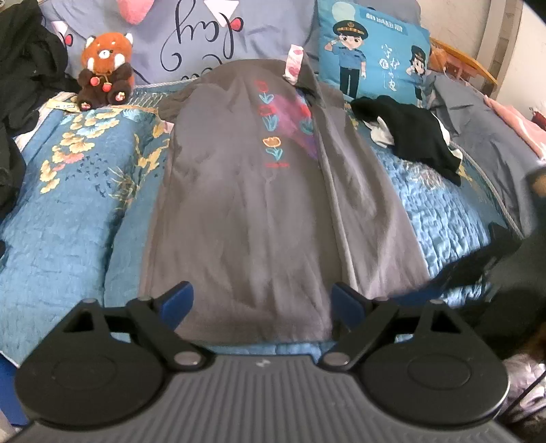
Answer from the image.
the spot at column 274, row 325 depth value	25.9 cm
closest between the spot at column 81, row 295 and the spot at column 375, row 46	The spot at column 81, row 295
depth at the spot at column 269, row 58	68.6 cm
